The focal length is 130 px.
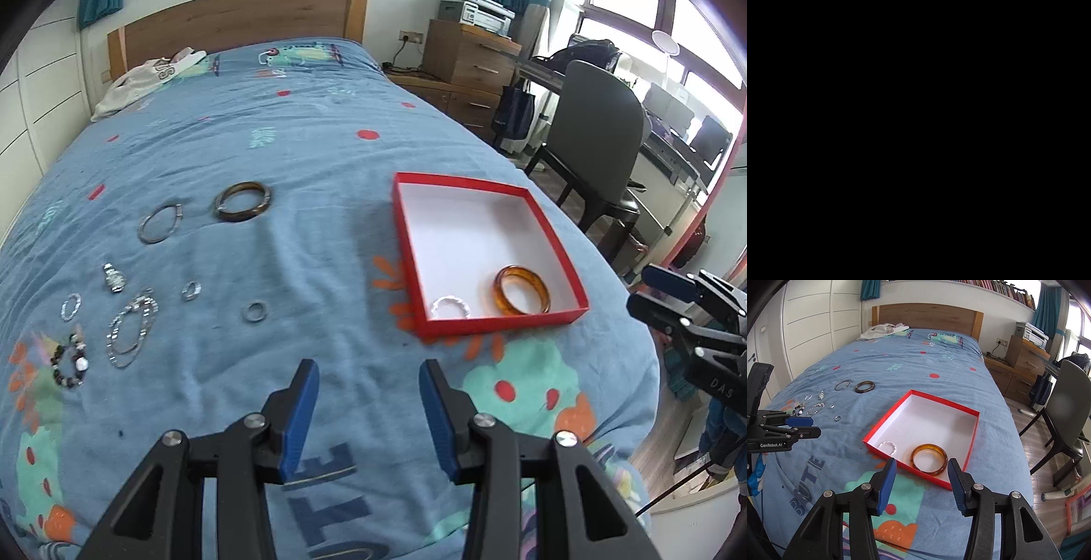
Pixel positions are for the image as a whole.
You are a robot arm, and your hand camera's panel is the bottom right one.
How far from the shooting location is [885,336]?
1195mm

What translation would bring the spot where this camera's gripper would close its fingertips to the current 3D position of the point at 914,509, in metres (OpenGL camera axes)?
(-0.013, -0.101, -0.064)

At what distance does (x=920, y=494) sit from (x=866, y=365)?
2.106ft

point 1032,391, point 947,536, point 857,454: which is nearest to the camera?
point 947,536

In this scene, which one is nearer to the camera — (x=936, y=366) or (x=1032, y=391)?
(x=936, y=366)

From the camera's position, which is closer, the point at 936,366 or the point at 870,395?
the point at 870,395

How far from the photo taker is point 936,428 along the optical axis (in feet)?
1.083

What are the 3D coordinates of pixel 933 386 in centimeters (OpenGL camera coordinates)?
(4.0, 14.7, -47.0)

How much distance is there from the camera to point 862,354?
0.738 m

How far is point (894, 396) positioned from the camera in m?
0.415

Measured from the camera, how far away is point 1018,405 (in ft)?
4.621

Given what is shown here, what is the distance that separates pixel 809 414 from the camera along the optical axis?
341 mm

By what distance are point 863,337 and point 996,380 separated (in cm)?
171.1

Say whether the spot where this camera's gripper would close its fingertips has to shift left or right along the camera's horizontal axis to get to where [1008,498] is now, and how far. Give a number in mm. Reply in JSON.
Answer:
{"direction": "right", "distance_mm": 52}

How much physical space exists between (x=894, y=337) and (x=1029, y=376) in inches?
66.59

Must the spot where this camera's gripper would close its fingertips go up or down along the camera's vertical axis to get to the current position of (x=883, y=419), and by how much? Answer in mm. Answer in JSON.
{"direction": "up", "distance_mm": 55}

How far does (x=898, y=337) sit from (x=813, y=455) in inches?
55.03

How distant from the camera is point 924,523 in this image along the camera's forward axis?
0.175 m

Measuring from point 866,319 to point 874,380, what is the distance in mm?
1975

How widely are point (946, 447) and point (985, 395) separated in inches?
12.13

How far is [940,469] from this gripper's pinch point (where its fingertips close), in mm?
131

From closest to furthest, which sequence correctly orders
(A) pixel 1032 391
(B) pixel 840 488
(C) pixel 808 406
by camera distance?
(B) pixel 840 488 → (C) pixel 808 406 → (A) pixel 1032 391

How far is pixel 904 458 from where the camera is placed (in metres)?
0.271

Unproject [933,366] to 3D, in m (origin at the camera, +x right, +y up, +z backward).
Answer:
(0.059, 0.307, -0.632)

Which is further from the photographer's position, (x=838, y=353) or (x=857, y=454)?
(x=838, y=353)

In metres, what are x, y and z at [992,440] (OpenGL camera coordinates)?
(0.185, -0.035, -0.311)

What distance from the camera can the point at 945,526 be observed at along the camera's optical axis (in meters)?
0.172
